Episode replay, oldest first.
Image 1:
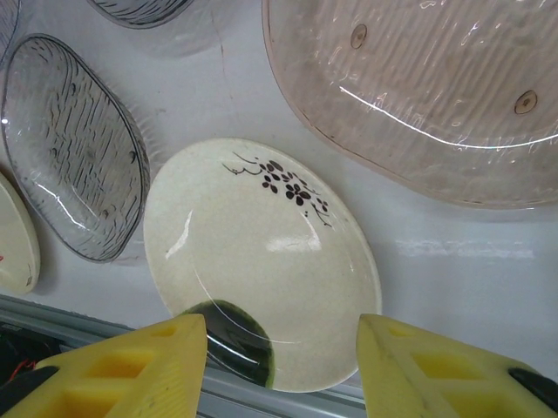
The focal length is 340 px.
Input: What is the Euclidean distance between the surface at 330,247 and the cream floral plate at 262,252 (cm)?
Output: 4.3 centimeters
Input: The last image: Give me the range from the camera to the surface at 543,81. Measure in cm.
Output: 11.5 centimeters
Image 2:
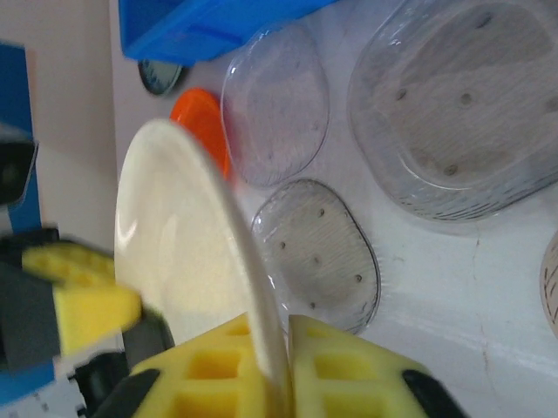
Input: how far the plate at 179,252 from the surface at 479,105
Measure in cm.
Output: 19.7 centimeters
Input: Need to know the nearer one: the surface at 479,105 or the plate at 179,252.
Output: The plate at 179,252
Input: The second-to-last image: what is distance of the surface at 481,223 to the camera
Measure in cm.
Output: 13.9 centimeters
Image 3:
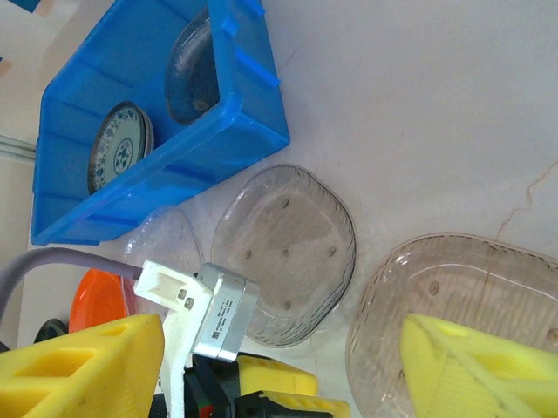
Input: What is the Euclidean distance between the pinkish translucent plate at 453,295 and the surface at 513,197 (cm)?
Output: 7.2 centimeters
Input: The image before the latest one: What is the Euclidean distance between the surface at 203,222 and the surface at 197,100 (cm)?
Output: 32.1 centimeters
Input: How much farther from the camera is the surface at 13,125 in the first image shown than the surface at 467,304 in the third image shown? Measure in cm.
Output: 6.8 centimeters
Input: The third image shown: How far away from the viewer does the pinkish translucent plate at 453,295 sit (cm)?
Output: 22.0 centimeters
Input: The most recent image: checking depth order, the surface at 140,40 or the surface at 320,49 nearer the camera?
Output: The surface at 320,49
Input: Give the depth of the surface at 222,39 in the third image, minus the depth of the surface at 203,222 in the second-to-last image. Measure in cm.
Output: 12.2 centimeters
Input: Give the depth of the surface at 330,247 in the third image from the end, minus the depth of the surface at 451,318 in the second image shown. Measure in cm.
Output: -5.8 centimeters
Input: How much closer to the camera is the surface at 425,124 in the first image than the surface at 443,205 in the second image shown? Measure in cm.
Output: 9.5 centimeters
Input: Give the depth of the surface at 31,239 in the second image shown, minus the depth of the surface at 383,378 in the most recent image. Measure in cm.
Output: -4.5 centimeters
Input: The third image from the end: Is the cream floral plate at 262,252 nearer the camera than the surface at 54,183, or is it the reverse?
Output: The cream floral plate at 262,252
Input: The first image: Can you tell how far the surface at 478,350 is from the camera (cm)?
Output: 7.1 centimeters
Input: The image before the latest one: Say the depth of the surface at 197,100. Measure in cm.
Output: 42.0 centimeters
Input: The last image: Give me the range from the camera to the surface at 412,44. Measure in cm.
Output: 26.9 centimeters
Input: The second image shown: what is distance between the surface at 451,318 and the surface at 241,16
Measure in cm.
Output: 29.3 centimeters
